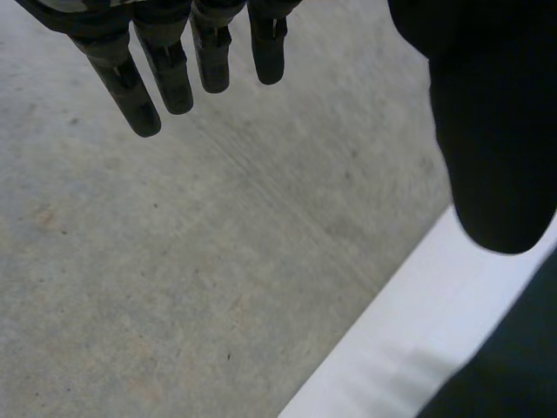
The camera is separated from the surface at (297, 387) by 46 centimeters.
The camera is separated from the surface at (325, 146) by 54 centimeters.
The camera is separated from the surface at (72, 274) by 45 centimeters.
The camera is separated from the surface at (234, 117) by 52 centimeters.
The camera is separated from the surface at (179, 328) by 45 centimeters.
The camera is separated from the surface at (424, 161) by 56 centimeters.
